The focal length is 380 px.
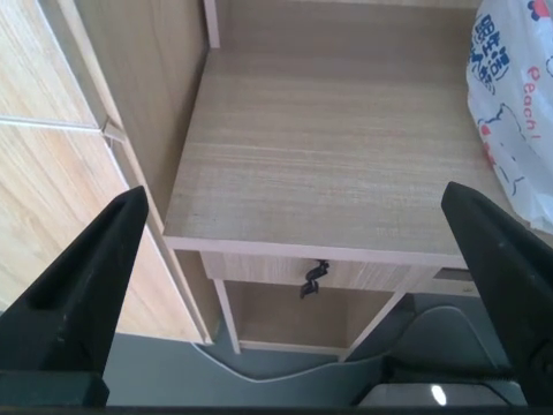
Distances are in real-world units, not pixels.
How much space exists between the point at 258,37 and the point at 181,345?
2.569ft

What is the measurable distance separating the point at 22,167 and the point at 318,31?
460 millimetres

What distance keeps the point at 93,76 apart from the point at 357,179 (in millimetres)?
284

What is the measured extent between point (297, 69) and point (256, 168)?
0.625 ft

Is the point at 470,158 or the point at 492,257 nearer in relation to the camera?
the point at 492,257

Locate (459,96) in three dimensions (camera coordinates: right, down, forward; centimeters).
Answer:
(24.3, -14.9, 52.6)

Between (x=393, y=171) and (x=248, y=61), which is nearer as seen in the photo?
(x=393, y=171)

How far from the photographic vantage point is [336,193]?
42.5 cm

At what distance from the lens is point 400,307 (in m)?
1.09

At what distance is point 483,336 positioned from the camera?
1046 mm

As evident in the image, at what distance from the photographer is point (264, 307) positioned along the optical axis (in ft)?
3.06

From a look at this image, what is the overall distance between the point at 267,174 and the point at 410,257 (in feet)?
0.58

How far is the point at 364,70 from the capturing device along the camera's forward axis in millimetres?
549

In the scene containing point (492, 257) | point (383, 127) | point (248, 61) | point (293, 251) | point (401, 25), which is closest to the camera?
point (492, 257)

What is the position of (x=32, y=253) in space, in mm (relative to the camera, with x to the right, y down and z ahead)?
(-367, 69, 551)

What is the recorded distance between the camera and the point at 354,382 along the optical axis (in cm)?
96.3

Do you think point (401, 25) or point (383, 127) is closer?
point (383, 127)

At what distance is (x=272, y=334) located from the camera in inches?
35.33

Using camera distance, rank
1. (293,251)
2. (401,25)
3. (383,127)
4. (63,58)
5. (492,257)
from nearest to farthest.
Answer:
(492,257) → (63,58) → (293,251) → (383,127) → (401,25)

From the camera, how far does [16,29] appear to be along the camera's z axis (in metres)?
0.24

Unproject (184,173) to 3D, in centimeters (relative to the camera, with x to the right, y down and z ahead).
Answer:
(-10.5, -3.8, 42.9)

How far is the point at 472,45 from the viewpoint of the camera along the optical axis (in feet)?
1.60

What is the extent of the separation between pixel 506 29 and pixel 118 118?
0.42m
